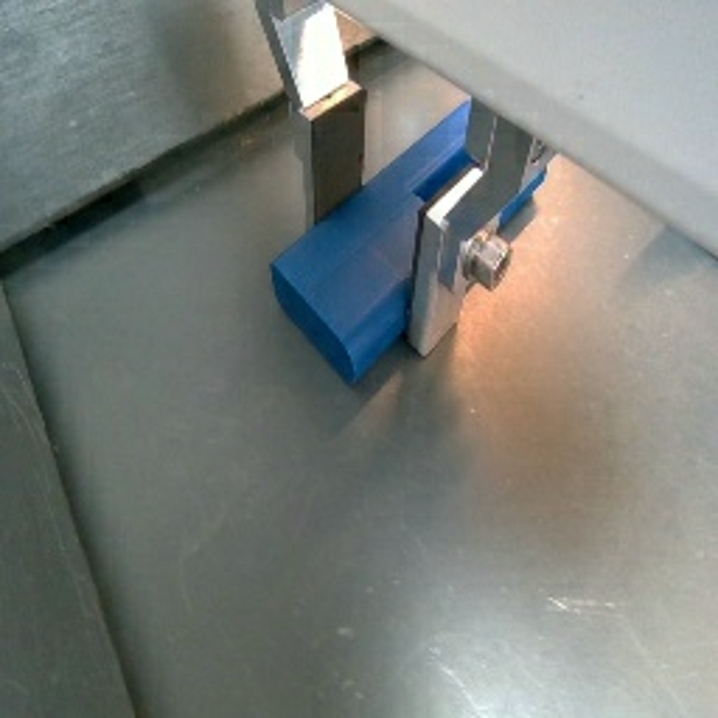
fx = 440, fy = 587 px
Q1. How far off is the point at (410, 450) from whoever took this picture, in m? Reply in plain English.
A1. The distance between the lens and the point at (410, 450) is 0.125 meters.

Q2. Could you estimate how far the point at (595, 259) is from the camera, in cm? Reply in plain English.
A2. The estimated depth of the point at (595, 259) from the camera is 15.7 centimeters.

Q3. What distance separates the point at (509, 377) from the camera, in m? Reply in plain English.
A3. The depth of the point at (509, 377) is 0.136 meters.

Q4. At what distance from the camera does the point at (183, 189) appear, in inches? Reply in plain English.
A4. The point at (183, 189) has a depth from the camera of 6.9 inches.

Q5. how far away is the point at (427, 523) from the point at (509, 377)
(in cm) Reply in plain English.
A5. Taking depth into account, the point at (509, 377) and the point at (427, 523) are 4.5 centimeters apart.

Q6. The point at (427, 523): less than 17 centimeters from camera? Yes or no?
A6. Yes

